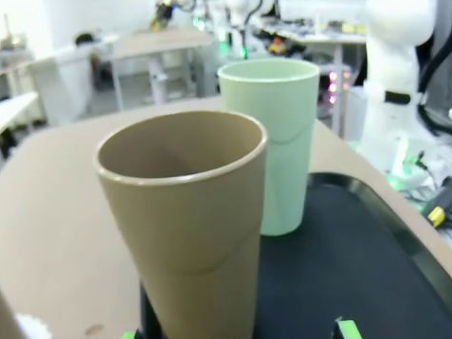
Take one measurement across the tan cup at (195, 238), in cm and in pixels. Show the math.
Physical size ~ 7.0 cm
Endpoints: (122, 235), (258, 241)
Size in pixels = sqrt((258 - 122)**2 + (241 - 235)**2) = 136 px
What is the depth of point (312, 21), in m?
1.900
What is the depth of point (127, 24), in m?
4.007
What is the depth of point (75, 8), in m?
3.428
